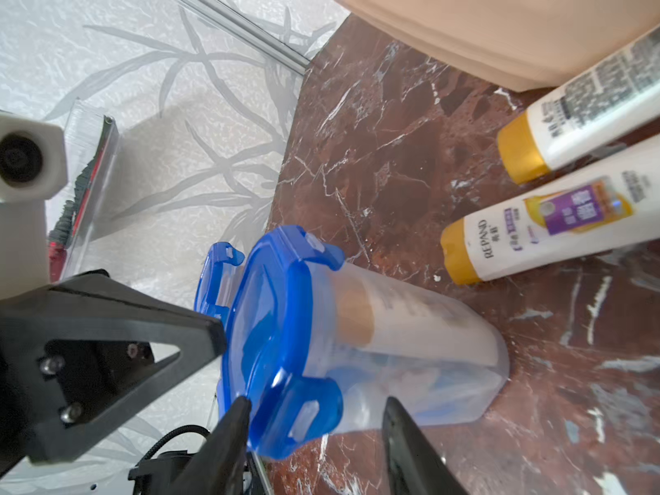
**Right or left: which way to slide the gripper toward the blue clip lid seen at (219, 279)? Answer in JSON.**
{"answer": "left"}

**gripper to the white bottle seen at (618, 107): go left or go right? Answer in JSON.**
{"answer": "right"}

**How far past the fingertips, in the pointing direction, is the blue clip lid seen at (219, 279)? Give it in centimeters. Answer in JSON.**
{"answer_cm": 15.0}

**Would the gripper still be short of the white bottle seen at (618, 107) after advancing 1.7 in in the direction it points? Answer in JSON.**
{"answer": true}

